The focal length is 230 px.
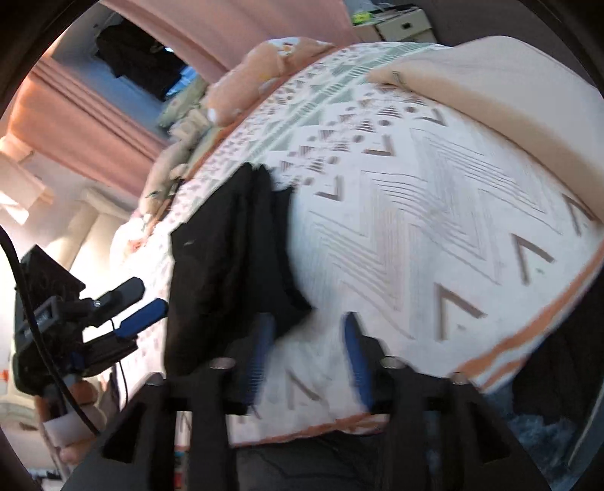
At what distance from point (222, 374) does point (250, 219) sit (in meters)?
0.280

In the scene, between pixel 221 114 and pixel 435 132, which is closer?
pixel 435 132

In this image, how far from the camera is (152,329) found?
0.463 meters

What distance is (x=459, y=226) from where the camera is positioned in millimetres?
159

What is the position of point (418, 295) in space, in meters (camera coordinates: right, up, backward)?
(0.085, -0.026, -0.160)

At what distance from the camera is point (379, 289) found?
180 millimetres

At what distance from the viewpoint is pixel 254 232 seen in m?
0.303

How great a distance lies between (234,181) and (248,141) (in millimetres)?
280

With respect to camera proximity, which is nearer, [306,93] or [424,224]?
[424,224]

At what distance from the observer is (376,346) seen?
88mm

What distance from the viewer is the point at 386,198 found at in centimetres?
20.8

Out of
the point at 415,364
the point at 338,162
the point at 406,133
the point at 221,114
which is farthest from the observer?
the point at 221,114

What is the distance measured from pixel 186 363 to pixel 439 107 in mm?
460

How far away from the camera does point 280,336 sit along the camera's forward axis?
222 millimetres

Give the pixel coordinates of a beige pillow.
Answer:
(502, 110)

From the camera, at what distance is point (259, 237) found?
11.43 inches

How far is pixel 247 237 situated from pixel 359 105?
0.280m

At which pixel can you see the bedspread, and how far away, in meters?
(433, 226), 0.172 meters

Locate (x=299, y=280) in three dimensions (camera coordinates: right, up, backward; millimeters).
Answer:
(-7, -21, -242)
